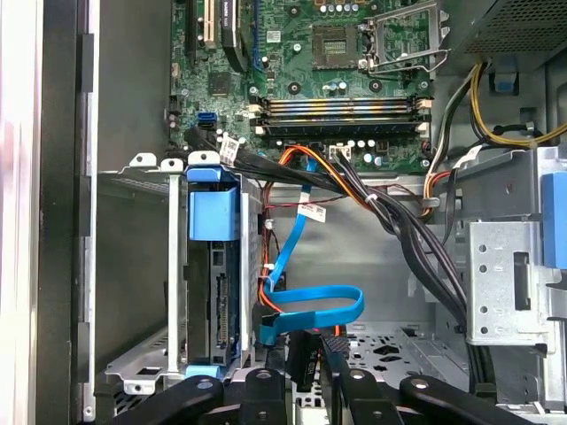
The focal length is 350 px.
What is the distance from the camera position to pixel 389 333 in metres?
0.327

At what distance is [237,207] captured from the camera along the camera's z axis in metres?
0.200

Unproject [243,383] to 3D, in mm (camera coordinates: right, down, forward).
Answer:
(-12, 52, 109)

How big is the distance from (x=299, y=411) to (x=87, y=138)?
6.95 inches

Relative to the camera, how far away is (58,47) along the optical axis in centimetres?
18.0

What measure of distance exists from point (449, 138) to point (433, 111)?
3.2 centimetres

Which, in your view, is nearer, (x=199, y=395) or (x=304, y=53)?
(x=199, y=395)

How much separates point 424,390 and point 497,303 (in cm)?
9.4

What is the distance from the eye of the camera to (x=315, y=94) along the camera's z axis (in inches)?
12.86

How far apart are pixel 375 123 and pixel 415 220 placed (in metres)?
0.094

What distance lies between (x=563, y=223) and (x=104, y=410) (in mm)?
242

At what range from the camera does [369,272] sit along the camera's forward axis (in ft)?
1.101

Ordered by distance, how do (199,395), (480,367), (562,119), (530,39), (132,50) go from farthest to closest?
(562,119) > (530,39) > (132,50) > (480,367) > (199,395)

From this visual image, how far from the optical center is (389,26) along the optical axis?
322mm

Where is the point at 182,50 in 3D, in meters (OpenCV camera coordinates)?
(-0.097, -0.162, 0.338)

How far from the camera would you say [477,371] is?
18.9 centimetres

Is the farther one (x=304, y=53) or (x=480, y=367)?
(x=304, y=53)

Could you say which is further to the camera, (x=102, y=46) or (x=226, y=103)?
(x=226, y=103)

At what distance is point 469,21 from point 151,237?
30.4 cm

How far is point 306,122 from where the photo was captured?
0.315 metres

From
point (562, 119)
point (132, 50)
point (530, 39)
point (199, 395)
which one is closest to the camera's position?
point (199, 395)

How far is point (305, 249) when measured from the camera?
0.341m

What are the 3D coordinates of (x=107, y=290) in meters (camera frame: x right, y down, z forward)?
(-0.113, 0.047, 0.226)
